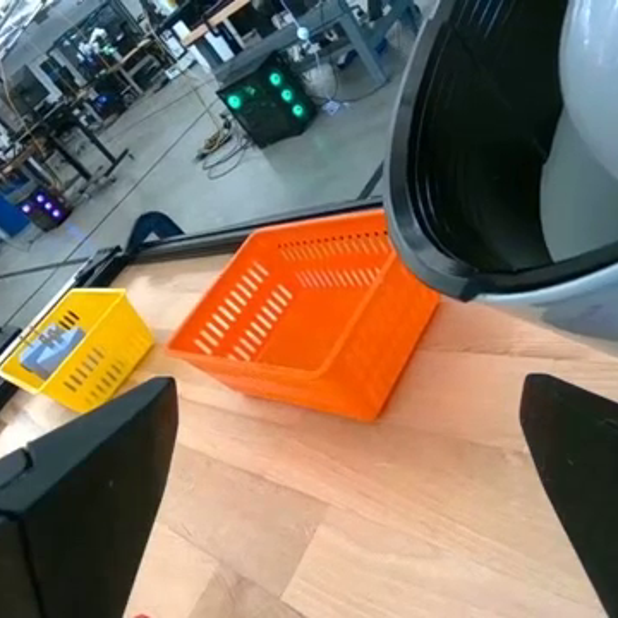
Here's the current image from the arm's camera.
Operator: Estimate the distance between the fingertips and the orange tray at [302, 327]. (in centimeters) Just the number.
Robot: 27
